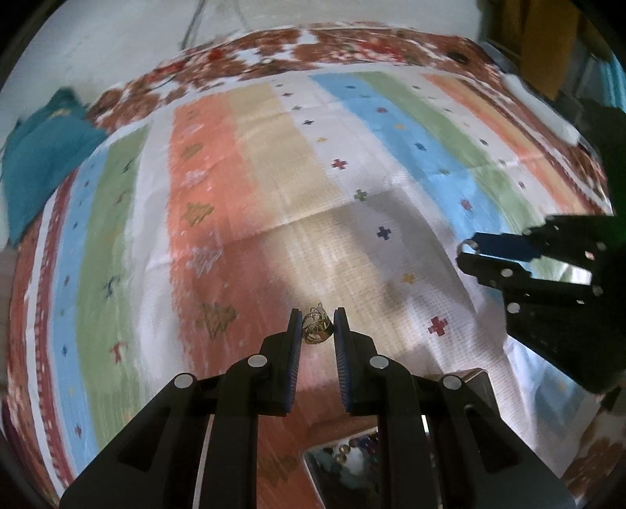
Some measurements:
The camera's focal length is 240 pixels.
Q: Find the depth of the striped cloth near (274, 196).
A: 27.3 centimeters
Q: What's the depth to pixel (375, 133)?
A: 33.0 centimeters
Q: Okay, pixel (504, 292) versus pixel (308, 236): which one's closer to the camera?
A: pixel (504, 292)
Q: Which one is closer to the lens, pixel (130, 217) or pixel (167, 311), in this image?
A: pixel (167, 311)
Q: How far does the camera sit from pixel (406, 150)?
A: 31.2 centimeters
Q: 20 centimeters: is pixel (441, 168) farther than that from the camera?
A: yep
